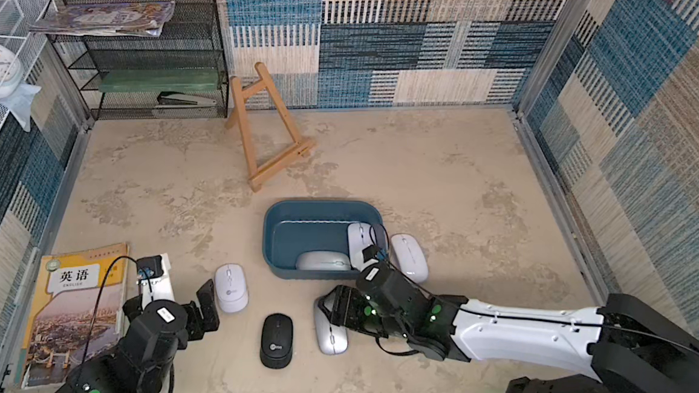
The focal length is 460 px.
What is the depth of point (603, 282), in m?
0.972
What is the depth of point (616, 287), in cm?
93.2
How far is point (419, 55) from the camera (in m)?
1.146
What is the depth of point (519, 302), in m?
0.907
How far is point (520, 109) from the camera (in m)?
1.242
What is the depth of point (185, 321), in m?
0.588
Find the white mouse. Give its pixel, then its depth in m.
(230, 277), 0.909 m
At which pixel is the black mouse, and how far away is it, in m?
(277, 328), 0.852 m
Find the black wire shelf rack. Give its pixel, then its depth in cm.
(180, 73), 112.3 cm
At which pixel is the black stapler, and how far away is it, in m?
(169, 98), 1.116 m
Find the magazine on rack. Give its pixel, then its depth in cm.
(91, 18), 88.9 cm
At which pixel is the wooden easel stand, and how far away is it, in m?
(257, 177), 1.031 m
